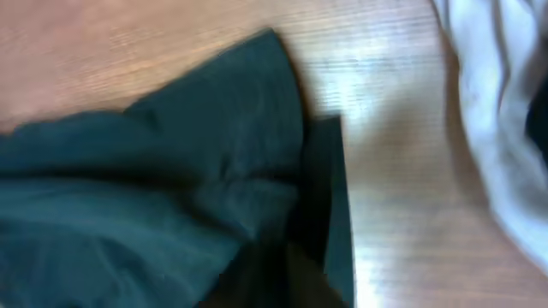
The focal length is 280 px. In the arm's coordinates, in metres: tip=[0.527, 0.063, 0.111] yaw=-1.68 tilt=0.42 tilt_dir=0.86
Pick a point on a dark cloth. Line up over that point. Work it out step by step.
Dark cloth: pixel (160, 204)
Where the gripper would land: (325, 173)
Offset right in the picture ≈ -0.145 m
Offset up in the picture ≈ -0.042 m
Picture right, in the arm's axes = (cos(yaw), sin(yaw)) = (cos(-1.68), sin(-1.68)) = (-0.109, -0.994)
Picture up, in the arm's axes = (-sin(yaw), cos(yaw)) = (0.994, -0.109)
Move = offset right * picture right + offset up * picture up = -0.145 * (-0.109, -0.994) + (-0.042) * (0.994, -0.109) = (-0.026, 0.149) m
Target = tip + move = (0.527, 0.063) + (-0.026, 0.149) = (0.501, 0.212) m
Length of the move = sqrt((-0.026)^2 + 0.149^2) = 0.151 m
Already lined up (within 0.02 m)? 0.151 >= 0.02, so no
